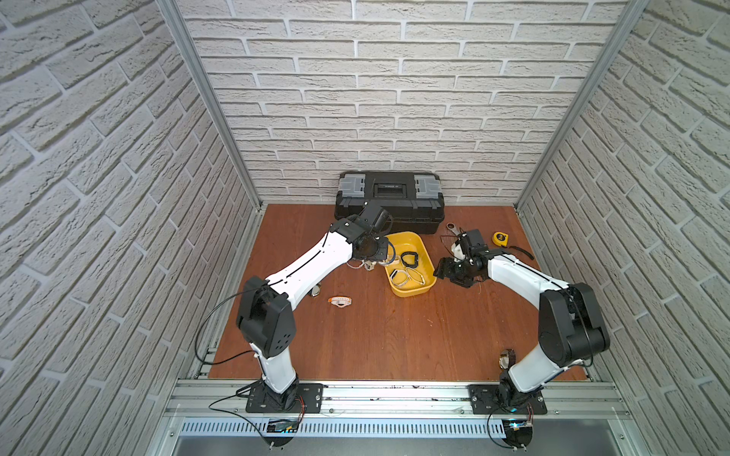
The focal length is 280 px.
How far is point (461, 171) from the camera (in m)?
1.15
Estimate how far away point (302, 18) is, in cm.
73.5
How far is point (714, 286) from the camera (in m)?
0.54
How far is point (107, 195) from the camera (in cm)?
55.6
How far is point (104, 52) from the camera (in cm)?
54.5
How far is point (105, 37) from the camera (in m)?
0.55
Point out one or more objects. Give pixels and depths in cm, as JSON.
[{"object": "yellow tape measure", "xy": [501, 239], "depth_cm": 108.5}]
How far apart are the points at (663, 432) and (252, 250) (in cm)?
130.2
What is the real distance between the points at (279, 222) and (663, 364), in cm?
125.1
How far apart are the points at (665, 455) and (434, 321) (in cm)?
59.9
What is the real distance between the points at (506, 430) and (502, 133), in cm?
93.4
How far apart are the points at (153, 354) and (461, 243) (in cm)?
85.4
